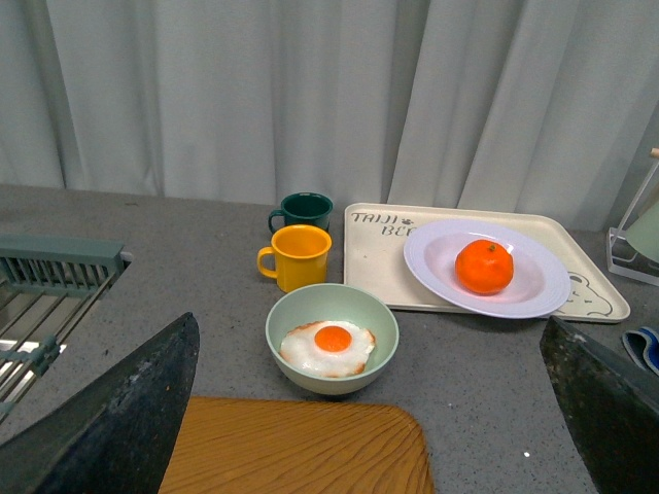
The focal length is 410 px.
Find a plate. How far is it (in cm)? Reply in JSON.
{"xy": [539, 288], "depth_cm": 56.3}
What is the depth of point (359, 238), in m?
0.658
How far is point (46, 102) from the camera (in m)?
0.685
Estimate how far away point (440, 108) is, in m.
0.625
